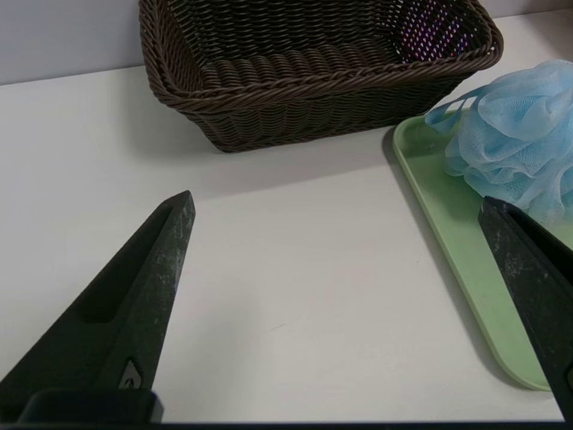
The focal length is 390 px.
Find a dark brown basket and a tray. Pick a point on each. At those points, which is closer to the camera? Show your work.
Dark brown basket: pixel (356, 73), depth ~ 29.7 cm
Tray: pixel (448, 199), depth ~ 35.4 cm
Comparison: 29.7 < 35.4
Answer: dark brown basket
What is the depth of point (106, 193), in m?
0.355
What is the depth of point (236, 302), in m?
0.302
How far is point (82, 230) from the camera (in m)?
0.334
